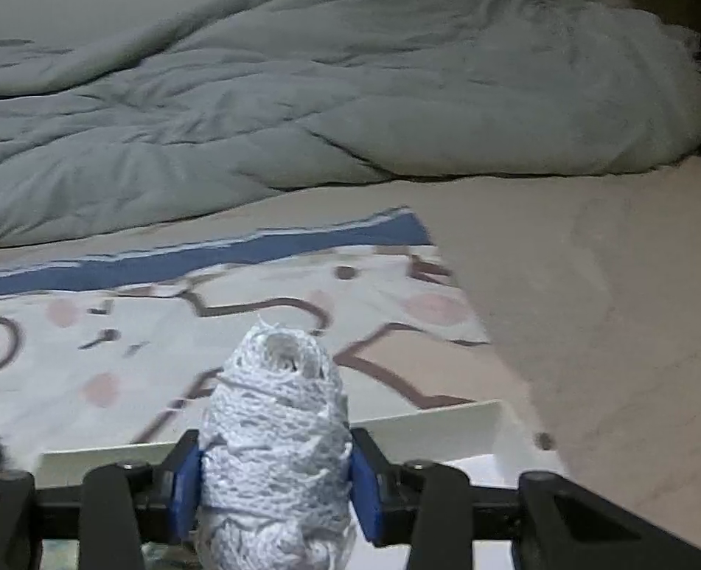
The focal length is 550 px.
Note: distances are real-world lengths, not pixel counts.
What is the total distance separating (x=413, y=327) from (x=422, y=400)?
0.077 metres

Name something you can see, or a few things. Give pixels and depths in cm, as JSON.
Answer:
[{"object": "grey duvet", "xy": [194, 118], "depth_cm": 74.6}]

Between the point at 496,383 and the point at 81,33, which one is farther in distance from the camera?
the point at 81,33

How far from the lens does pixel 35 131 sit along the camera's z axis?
2.451 ft

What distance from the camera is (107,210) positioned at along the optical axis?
70.0 centimetres

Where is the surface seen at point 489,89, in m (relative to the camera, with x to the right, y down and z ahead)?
(0.234, -0.318, 0.843)

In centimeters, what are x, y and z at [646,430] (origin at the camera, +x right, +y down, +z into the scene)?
(25.1, 11.7, 40.1)

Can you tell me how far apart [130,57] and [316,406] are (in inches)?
40.11

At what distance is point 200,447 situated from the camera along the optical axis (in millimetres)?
118

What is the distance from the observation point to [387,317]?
1.624 ft

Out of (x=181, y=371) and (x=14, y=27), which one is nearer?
(x=181, y=371)

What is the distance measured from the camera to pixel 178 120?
74.9cm

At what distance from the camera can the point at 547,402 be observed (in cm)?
43.6

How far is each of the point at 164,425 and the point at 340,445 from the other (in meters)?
0.319

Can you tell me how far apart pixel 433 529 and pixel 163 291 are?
51.8 centimetres

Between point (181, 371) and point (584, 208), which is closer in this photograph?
point (181, 371)

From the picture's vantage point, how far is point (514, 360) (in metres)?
0.479

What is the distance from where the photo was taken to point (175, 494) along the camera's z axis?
9.4 centimetres
